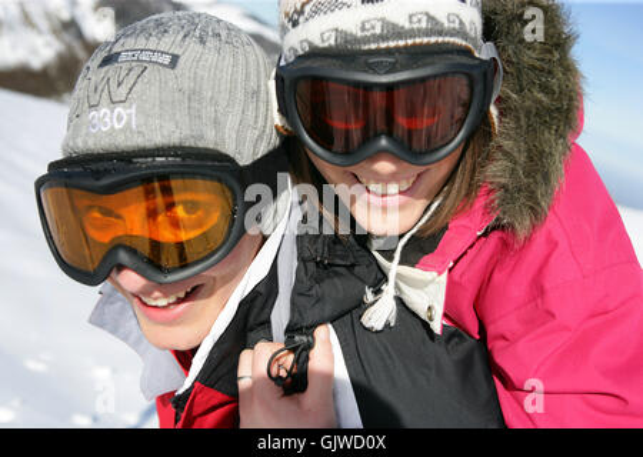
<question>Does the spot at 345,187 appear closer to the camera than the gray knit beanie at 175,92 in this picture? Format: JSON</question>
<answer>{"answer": false}</answer>
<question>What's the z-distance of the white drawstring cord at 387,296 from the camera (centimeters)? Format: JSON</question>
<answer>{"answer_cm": 47.9}</answer>
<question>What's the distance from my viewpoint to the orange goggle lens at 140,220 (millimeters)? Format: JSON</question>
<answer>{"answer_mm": 448}</answer>
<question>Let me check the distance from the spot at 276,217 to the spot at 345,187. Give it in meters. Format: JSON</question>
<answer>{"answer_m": 0.068}</answer>
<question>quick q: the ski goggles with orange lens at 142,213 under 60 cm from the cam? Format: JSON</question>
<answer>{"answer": true}</answer>
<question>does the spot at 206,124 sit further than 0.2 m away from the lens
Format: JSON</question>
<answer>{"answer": true}</answer>
